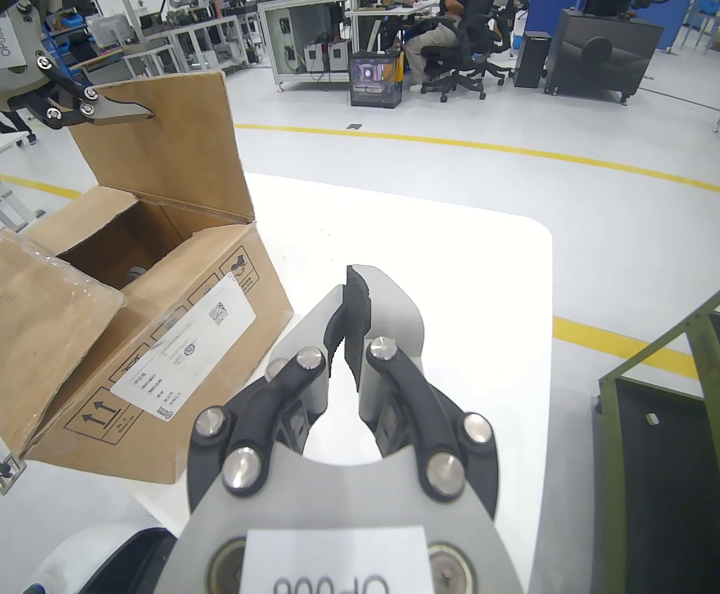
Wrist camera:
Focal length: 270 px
The distance from the camera to the spot at 178,255 is 242 mm.
When the spot at 412,238 and the spot at 306,164 are compared by camera distance, the farther is the spot at 306,164.
The spot at 521,148 and the spot at 557,313 differ in depth, and the closer of them is the spot at 557,313.
As for the spot at 343,28 and the spot at 426,493, the farther away is the spot at 343,28.
